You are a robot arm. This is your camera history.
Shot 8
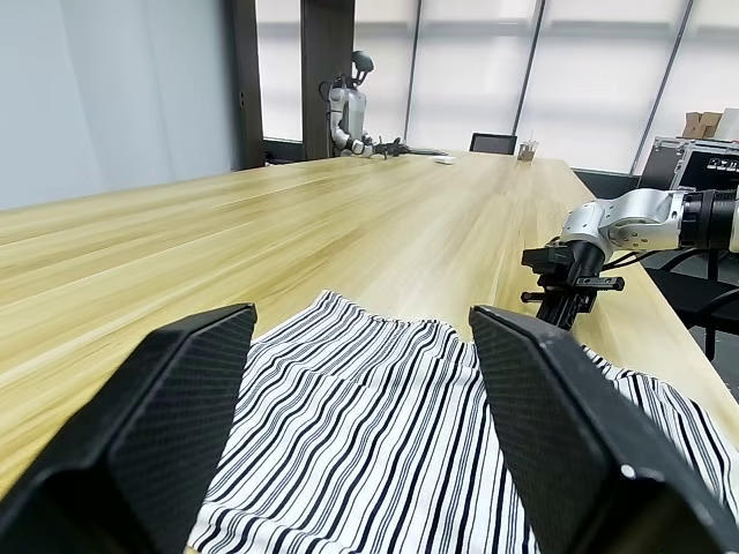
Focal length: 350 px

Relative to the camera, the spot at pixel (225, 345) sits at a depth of eight centimetres.
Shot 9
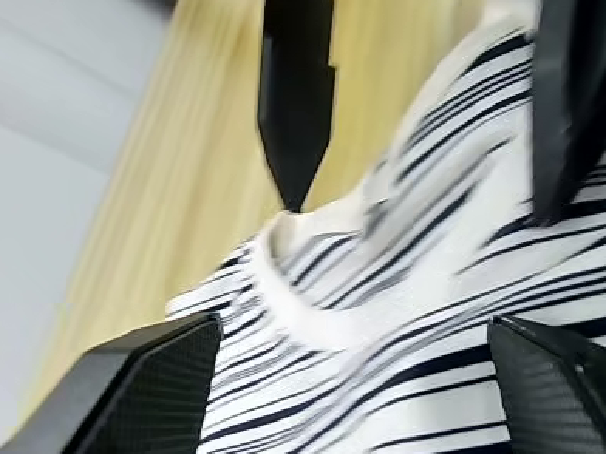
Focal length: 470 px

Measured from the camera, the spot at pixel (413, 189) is seventeen centimetres away.
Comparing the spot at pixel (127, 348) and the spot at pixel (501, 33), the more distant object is the spot at pixel (501, 33).
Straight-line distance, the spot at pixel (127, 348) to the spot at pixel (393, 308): ten centimetres.
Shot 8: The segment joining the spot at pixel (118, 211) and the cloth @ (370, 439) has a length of seventy-four centimetres.
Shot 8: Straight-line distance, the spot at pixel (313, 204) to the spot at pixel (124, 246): forty-four centimetres.
